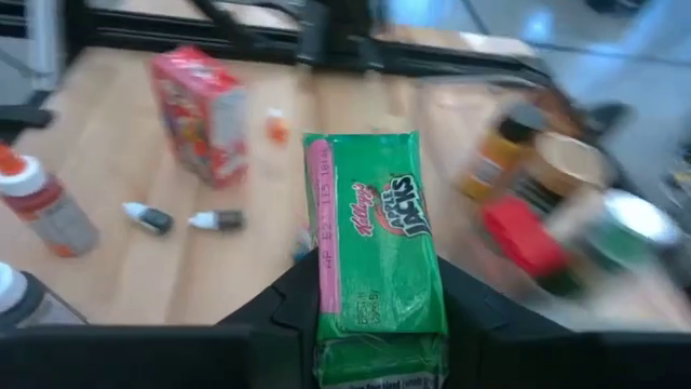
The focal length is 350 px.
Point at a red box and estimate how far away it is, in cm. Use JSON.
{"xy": [200, 93], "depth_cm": 29.0}
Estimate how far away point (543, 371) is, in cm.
4.4
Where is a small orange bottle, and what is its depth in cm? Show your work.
Pixel: (504, 149)
Endpoints: (467, 195), (537, 108)
Size in the image = sqrt((537 - 467)**2 + (195 - 108)**2) = 112 px
Real size ~ 11.8 cm
Depth = focal length * real size / size in the image = 350 * 11.8 / 112 = 36.9 cm
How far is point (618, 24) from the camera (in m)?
3.28
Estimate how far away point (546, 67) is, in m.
0.62
